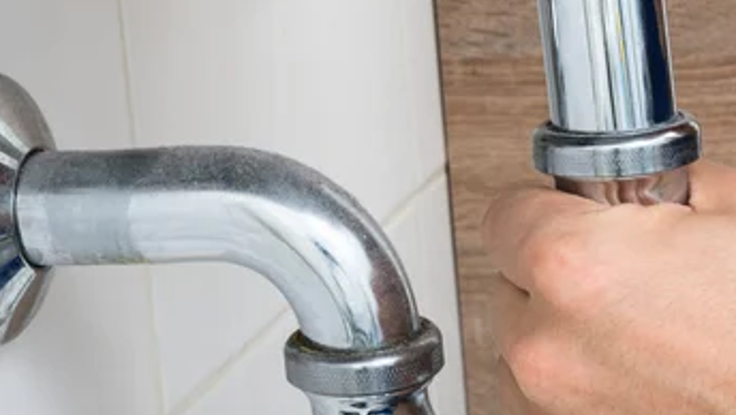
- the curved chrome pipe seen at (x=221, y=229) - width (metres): 0.03
